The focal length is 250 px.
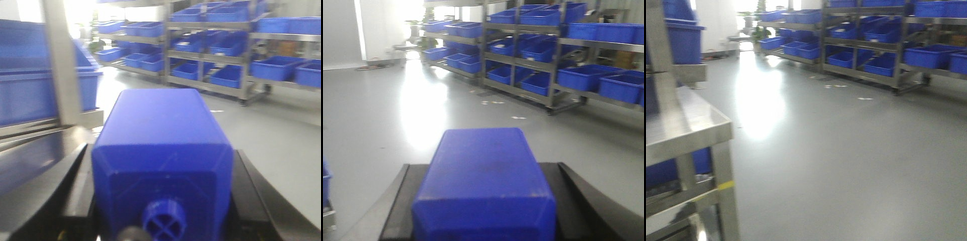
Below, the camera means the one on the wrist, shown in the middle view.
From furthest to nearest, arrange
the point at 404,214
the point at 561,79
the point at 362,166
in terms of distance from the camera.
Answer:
the point at 561,79
the point at 362,166
the point at 404,214

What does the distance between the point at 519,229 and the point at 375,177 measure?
1882 millimetres

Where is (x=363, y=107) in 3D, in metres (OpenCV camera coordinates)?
(-1.347, -0.058, 2.831)

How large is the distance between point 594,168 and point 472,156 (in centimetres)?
194.9

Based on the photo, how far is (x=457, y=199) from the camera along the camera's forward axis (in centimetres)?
7.4

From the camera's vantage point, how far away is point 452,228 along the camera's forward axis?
0.069 meters

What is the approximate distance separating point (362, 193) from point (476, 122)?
1218 millimetres

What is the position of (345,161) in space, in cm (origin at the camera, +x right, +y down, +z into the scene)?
(-104.1, 36.9, 190.5)

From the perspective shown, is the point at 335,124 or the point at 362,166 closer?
the point at 362,166

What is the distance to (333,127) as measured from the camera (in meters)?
2.373

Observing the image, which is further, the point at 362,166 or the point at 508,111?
the point at 508,111

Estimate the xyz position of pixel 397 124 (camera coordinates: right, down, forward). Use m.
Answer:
(-0.829, 0.117, 2.429)

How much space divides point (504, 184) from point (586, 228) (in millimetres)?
30

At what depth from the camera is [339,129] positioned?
2.353m

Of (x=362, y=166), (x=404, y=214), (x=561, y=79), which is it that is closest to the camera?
(x=404, y=214)

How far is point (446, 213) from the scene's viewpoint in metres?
0.072

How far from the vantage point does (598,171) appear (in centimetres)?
179.6

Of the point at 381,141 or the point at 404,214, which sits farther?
the point at 381,141

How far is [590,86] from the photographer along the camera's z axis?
2.167 m

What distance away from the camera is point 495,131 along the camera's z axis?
0.117 meters

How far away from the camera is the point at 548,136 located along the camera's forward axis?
2284mm

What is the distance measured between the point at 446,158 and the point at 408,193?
19mm
